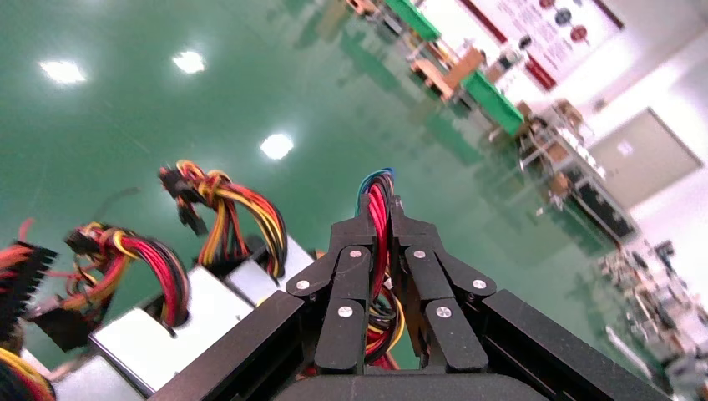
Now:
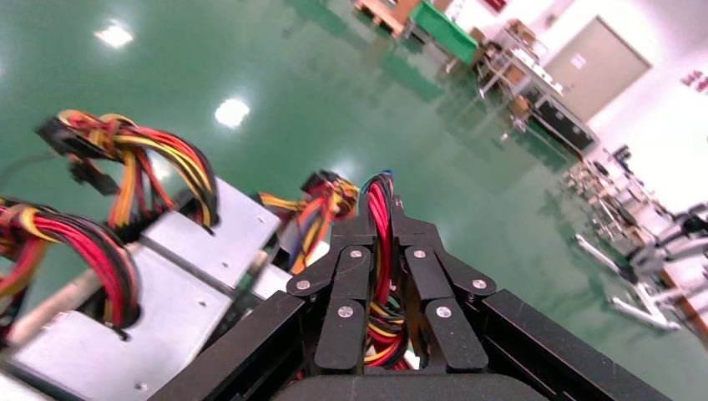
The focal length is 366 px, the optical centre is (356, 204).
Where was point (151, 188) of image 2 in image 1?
[233, 234]
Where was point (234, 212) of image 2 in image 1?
[295, 266]
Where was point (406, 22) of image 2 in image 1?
[456, 88]
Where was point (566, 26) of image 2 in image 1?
[615, 113]
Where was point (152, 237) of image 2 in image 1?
[233, 281]
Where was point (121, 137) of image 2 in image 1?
[221, 191]
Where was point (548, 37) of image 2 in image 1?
[595, 121]
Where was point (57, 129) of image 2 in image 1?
[177, 180]
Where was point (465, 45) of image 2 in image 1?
[511, 117]
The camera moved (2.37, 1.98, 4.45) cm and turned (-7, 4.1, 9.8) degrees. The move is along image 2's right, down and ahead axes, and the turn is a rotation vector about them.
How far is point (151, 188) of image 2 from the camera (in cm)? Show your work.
Same point in image 1: (233, 234)
Lens distortion: small
With the camera's turn undone = (233, 234) rotated by (7, -4.1, -9.8) degrees = (207, 213)
Disparity in x = 207 - 151 = 56 px
Pixels from centre = 207 - 356 = -149 px
Depth = (focal length × move right - pixels from centre × move ahead) / disparity = (366 × 2.37 - (-149) × 4.45) / 56 = (867.42 - (-663.05)) / 56 = 1530.47 / 56 = 27.3 cm
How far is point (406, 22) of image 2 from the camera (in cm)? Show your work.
Same point in image 1: (456, 88)
Lens distortion: small
With the camera's turn undone = (456, 88) rotated by (7, -4.1, -9.8) degrees = (407, 25)
Disparity in y = 25 - 22 = 3 px, too small to triangulate
Depth by eye ≈ 493.7 cm
